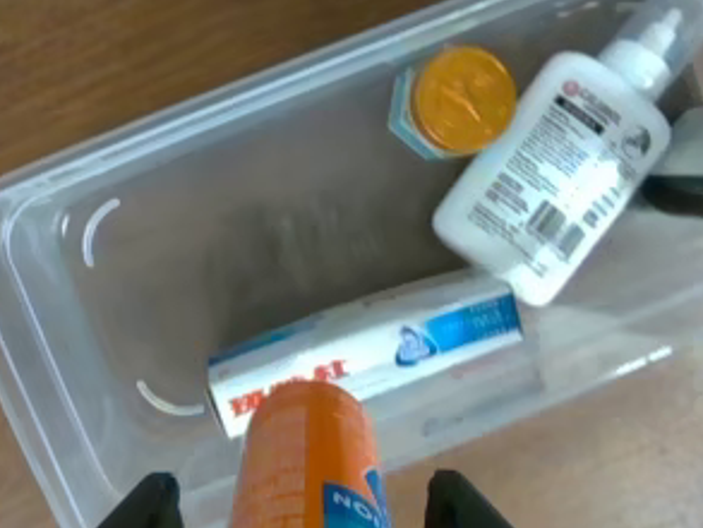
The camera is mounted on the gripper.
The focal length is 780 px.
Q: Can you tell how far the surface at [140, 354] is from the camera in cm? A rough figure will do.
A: The surface at [140, 354] appears at a camera distance of 34 centimeters.
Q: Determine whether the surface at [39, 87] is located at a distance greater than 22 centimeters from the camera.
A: yes
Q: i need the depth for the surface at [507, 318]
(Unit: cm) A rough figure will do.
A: In camera coordinates, the surface at [507, 318] has a depth of 30 centimeters.
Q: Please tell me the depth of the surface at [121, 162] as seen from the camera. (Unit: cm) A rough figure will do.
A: Looking through the camera, the surface at [121, 162] is about 26 centimeters away.
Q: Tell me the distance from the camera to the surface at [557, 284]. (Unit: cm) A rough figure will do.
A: From the viewpoint of this photo, the surface at [557, 284] is 33 centimeters away.
